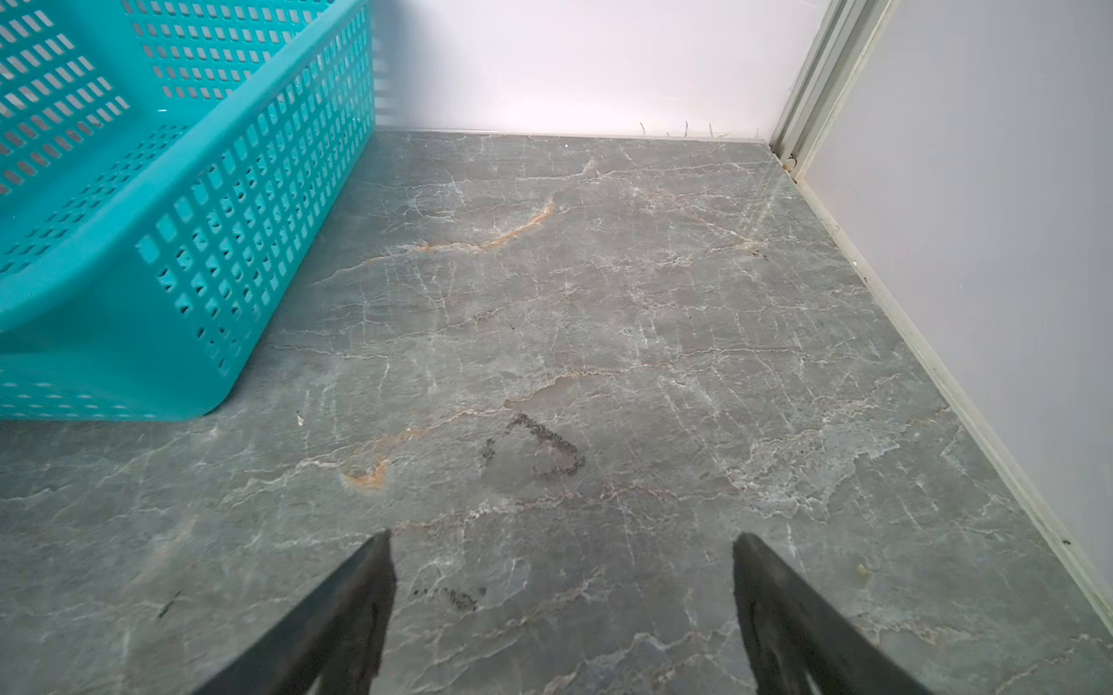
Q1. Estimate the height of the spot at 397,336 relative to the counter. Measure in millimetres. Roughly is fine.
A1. 0 mm.

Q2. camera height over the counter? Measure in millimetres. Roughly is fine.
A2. 181 mm.

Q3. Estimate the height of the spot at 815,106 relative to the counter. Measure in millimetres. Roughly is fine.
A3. 26 mm.

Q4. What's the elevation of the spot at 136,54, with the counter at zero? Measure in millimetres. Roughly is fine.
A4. 43 mm.

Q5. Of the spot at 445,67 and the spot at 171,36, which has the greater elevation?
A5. The spot at 171,36.

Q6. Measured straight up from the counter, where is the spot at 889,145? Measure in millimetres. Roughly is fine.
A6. 37 mm.

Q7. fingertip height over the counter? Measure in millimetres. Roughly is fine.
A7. 76 mm.

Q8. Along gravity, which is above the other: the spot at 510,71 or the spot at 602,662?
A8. The spot at 510,71.

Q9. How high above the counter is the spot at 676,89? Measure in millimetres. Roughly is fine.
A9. 24 mm.

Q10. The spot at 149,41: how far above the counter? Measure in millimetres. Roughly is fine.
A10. 52 mm.

